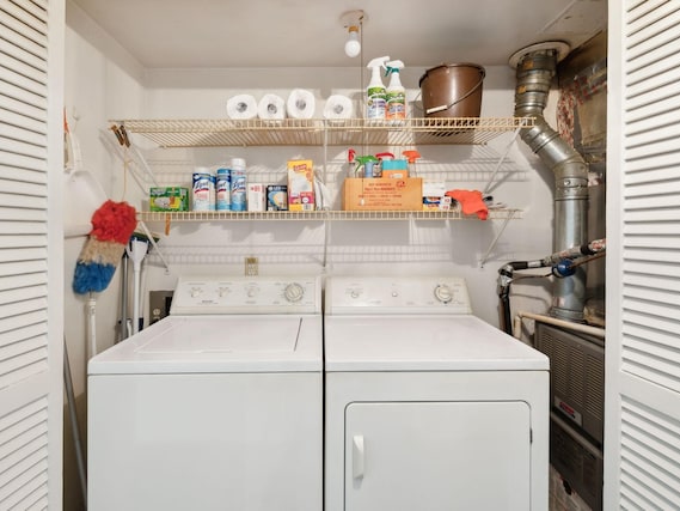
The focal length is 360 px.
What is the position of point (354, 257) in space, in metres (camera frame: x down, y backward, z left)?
(0.01, -2.04, -0.08)

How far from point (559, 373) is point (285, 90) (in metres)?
1.95

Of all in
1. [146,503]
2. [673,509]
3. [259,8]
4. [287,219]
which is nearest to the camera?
[673,509]

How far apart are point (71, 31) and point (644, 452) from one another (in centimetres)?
252

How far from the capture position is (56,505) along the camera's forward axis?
1025 mm

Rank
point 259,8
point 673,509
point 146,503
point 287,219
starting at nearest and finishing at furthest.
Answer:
1. point 673,509
2. point 146,503
3. point 259,8
4. point 287,219

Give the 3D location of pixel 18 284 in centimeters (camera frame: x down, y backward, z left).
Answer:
(8, -92, 86)

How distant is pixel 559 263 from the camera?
5.60ft

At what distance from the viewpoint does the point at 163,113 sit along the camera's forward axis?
1.98 meters

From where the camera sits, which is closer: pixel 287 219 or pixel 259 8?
pixel 259 8

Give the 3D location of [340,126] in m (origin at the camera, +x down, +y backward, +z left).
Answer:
(-0.62, -1.72, 0.00)

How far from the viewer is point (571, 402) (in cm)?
148

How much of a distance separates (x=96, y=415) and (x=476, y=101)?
196 centimetres

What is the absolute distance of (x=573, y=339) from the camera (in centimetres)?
151

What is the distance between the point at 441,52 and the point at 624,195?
1233 millimetres

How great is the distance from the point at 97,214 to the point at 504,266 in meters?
2.02

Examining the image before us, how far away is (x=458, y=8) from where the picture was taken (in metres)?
1.55

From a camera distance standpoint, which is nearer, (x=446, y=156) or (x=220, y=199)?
(x=220, y=199)

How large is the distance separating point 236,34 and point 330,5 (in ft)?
1.61

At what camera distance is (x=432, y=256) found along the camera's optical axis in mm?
2062

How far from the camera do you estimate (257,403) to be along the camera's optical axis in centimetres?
114

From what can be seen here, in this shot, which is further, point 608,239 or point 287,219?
point 287,219

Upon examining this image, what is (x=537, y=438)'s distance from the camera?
1201 millimetres
